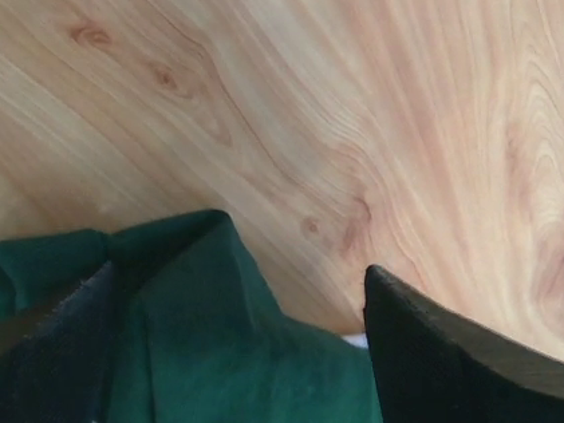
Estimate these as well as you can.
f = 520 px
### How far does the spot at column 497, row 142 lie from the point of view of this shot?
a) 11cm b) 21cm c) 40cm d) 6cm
b) 21cm

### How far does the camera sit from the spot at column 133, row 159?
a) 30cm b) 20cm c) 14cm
c) 14cm

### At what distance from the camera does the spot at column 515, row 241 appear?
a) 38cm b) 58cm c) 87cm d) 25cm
d) 25cm

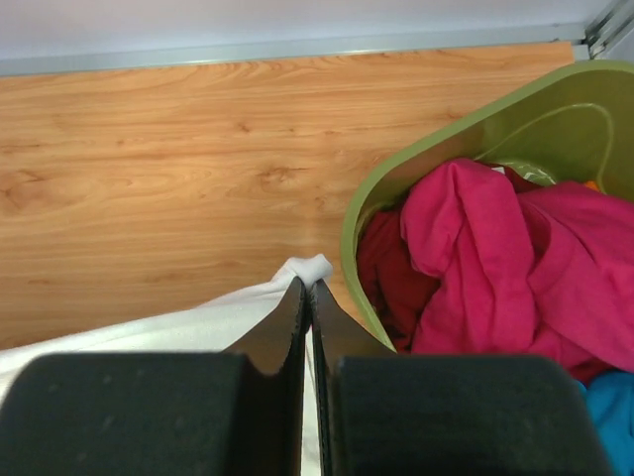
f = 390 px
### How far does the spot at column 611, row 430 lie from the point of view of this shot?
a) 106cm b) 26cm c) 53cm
b) 26cm

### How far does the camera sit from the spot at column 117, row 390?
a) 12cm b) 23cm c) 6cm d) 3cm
d) 3cm

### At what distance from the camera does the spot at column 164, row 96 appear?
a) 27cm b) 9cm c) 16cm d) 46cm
d) 46cm

